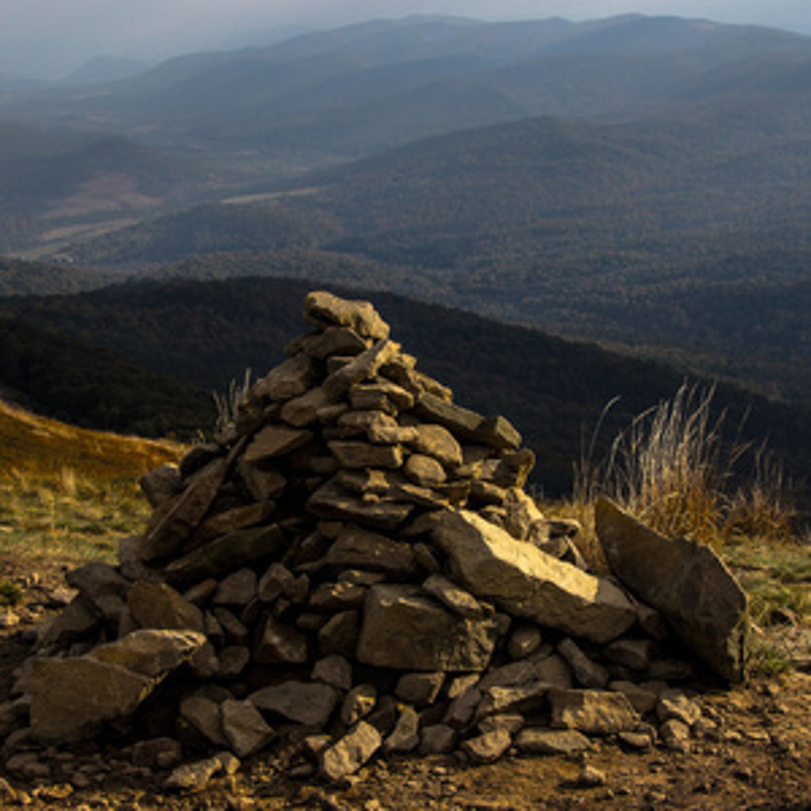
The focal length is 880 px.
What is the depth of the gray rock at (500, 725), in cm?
519.5
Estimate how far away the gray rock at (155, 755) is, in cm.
525.2
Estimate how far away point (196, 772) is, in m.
4.930
